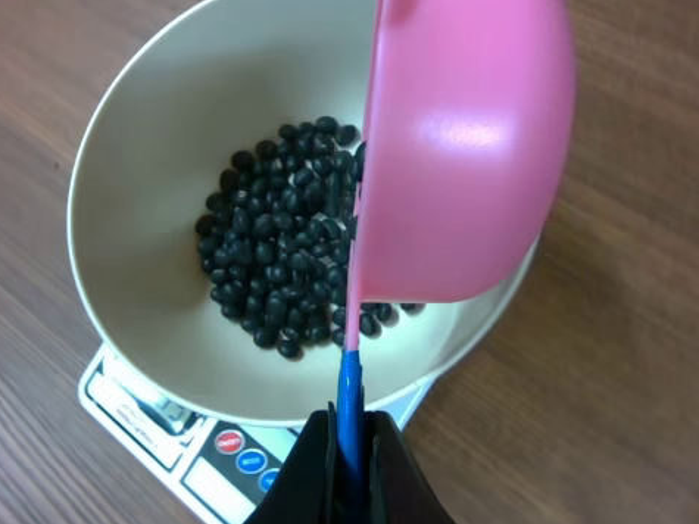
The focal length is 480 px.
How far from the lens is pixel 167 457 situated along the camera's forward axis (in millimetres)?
233

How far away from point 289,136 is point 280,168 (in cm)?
1.7

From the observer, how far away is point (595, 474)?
21.1 cm

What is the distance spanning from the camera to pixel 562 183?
0.246m

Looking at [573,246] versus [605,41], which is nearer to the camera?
[573,246]

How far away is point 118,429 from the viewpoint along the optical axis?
0.243 meters

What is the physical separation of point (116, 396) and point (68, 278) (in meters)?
0.090

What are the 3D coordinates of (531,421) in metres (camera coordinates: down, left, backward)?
(0.075, -0.085, -0.221)

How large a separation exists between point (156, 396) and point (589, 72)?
0.939ft

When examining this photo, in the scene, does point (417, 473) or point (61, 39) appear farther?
point (61, 39)

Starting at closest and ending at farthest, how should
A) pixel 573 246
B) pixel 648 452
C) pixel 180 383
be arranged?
pixel 180 383 → pixel 648 452 → pixel 573 246

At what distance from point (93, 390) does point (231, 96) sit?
0.167 meters

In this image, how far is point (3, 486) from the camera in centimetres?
26.5

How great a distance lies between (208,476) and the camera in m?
0.226

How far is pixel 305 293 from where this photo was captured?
0.202 meters

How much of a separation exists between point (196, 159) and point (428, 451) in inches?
6.96

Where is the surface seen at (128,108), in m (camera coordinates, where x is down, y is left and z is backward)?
(-0.062, 0.088, -0.191)

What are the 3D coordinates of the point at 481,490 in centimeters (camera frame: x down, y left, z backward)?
(10.5, -6.1, -21.8)

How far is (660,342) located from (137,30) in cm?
37.0

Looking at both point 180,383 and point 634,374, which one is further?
point 634,374

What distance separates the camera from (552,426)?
0.719ft

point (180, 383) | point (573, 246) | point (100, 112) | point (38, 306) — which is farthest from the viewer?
point (38, 306)

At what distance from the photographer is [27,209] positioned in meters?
0.310
